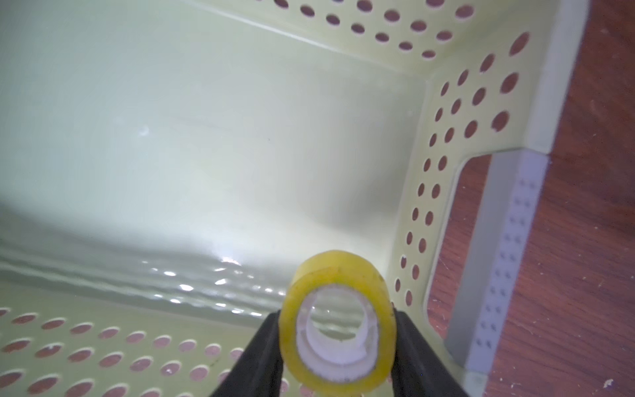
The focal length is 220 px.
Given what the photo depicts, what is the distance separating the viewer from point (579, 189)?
18.4 centimetres

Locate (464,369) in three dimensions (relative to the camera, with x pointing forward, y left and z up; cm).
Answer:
(8.9, -5.4, -6.3)

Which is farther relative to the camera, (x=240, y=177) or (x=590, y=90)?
(x=590, y=90)

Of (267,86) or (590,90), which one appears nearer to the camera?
(267,86)

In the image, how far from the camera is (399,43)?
136 millimetres

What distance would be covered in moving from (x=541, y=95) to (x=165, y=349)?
0.738ft

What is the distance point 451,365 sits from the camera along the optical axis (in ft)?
0.306

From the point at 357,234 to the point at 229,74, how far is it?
0.135m

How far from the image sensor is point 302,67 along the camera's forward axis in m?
0.152

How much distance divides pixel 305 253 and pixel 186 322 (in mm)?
93

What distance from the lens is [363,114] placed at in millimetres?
160

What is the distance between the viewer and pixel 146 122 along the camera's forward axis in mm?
143

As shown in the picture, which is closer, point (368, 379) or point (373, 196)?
point (368, 379)

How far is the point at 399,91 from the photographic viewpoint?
16.0 centimetres

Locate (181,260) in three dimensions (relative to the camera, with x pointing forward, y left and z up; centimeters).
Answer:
(15.2, 10.0, -3.9)

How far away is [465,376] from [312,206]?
114 mm

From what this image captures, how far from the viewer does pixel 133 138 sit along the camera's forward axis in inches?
5.63

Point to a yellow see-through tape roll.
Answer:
[338, 271]
